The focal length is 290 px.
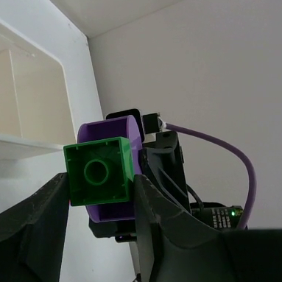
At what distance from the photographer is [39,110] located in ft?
1.386

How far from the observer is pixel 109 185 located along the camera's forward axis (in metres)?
0.147

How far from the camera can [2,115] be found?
342 mm

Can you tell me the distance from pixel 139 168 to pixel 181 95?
0.651 meters

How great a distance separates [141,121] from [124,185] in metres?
0.190

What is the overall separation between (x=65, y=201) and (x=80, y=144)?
0.034 m

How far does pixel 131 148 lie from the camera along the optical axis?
174 millimetres

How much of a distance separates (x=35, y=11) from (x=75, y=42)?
0.179 meters

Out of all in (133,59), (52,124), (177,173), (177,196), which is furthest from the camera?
(133,59)

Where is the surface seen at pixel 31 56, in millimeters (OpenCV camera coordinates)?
(-148, -115, 382)

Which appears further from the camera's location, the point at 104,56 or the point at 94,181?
the point at 104,56

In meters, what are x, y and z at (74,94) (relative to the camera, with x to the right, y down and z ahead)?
(-0.157, -0.110, 0.664)

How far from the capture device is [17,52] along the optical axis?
0.361 meters

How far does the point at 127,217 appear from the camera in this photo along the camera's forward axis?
0.554 ft

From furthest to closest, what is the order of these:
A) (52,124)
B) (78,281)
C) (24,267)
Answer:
1. (78,281)
2. (52,124)
3. (24,267)

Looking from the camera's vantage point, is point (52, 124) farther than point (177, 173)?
Yes

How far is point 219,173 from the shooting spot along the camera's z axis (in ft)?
2.480

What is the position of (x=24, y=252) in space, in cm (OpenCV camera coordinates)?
(-2.9, 2.8, 6.8)

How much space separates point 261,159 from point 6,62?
0.620m

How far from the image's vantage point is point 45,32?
605 mm

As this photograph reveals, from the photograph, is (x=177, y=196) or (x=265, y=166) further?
(x=265, y=166)

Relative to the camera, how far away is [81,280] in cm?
49.3

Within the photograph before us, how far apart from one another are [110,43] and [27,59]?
0.545 m
